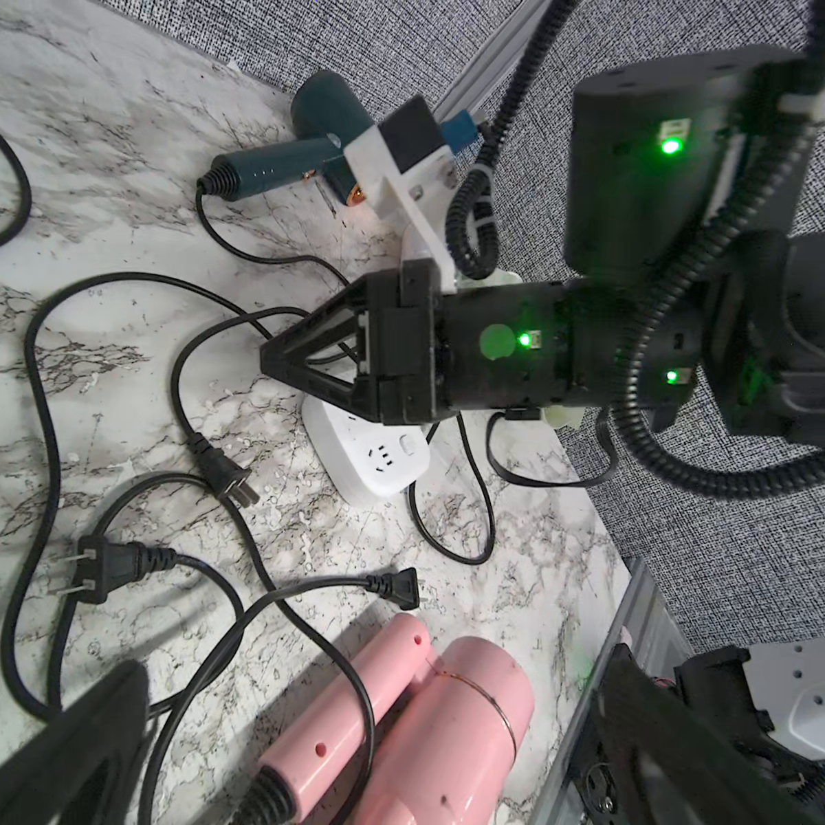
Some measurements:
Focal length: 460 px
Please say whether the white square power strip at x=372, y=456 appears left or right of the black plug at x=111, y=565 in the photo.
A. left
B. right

B

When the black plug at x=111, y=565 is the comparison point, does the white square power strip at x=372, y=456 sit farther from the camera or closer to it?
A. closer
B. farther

B

